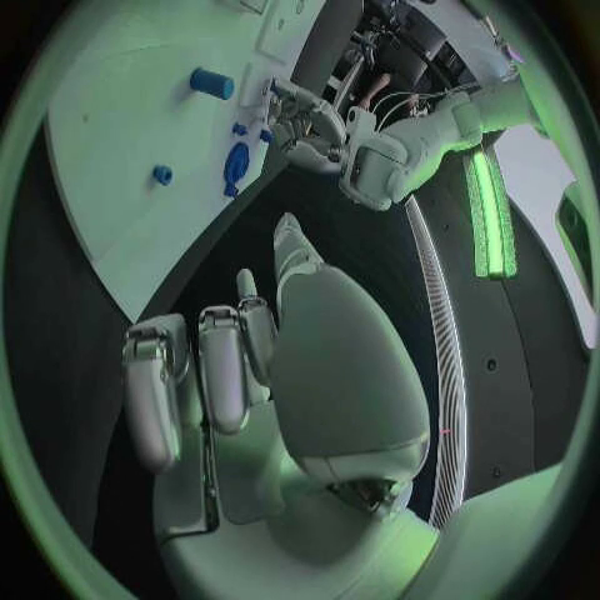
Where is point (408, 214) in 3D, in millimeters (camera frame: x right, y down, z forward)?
(1773, -1083, 2160)

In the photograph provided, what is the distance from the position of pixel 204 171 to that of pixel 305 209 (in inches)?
41.55

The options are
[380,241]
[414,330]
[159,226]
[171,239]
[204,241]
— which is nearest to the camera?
[159,226]

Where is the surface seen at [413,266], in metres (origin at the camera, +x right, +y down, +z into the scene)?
(1.221, -0.278, 1.478)

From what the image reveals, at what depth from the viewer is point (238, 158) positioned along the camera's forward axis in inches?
8.91

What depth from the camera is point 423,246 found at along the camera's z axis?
1.675 m

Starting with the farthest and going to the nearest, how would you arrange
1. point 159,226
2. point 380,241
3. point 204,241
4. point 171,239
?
point 380,241 > point 204,241 > point 171,239 > point 159,226

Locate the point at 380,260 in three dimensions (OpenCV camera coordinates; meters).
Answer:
(0.691, -0.258, 1.245)

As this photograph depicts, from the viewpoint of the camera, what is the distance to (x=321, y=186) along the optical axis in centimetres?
138.6

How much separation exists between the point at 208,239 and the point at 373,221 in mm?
1604

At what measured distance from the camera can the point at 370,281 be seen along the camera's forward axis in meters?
1.083

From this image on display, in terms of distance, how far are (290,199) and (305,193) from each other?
19.1 centimetres

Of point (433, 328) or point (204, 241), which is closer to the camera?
point (204, 241)

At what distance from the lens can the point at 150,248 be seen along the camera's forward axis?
146 mm

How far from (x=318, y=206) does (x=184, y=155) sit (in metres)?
1.208

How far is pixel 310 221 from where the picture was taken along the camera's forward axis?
1098 mm

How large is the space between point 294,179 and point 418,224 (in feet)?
6.069

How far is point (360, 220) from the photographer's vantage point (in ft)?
4.542

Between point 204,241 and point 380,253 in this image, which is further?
point 380,253

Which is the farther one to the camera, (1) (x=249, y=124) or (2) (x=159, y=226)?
(1) (x=249, y=124)

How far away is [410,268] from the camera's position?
1.437 meters

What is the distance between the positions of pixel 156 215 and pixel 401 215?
266.3 centimetres

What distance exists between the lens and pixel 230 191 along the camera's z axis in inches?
10.46
